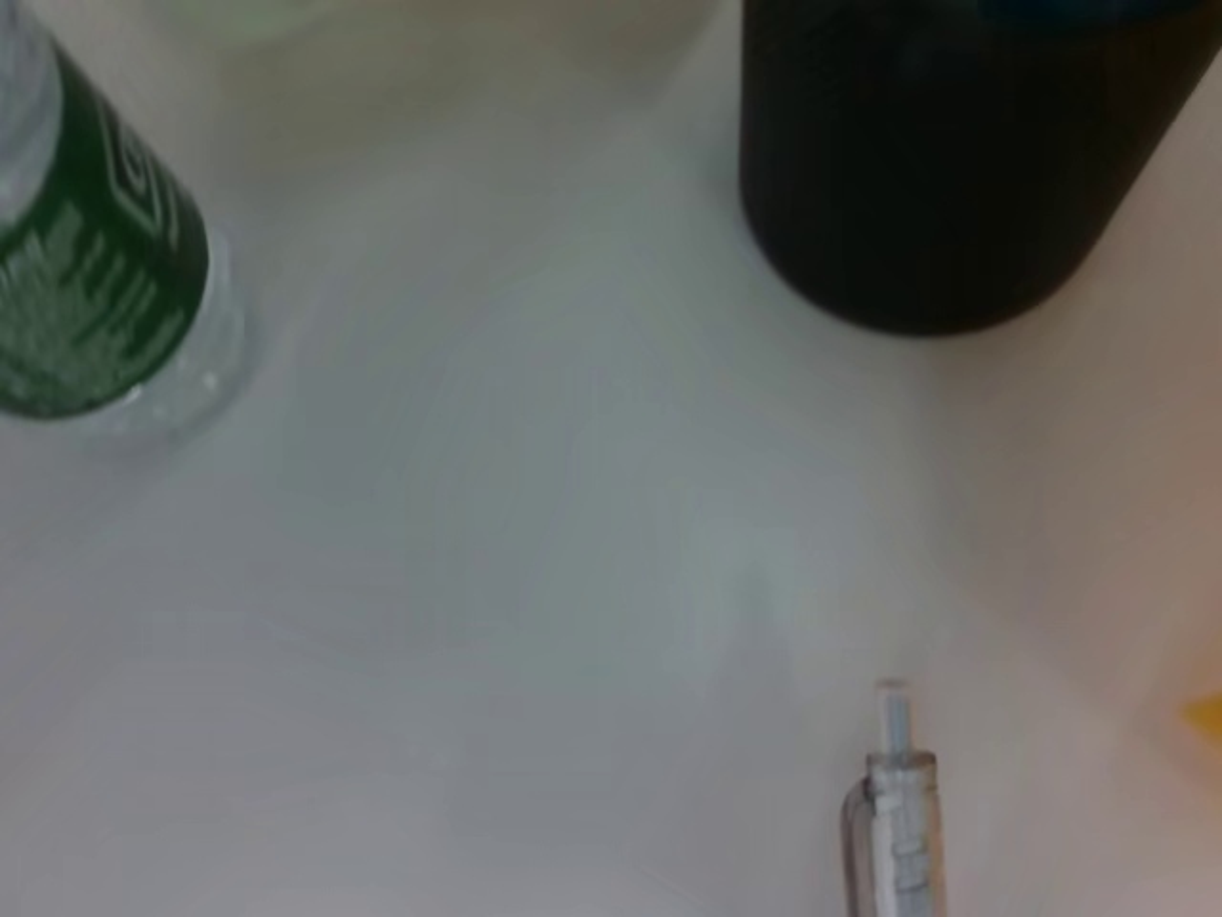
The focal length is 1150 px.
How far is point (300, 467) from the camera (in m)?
0.249
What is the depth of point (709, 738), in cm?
22.6
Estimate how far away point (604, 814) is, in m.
0.224
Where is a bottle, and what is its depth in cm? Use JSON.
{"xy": [96, 266], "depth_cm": 19.7}
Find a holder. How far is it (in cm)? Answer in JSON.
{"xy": [936, 153], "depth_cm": 18.0}
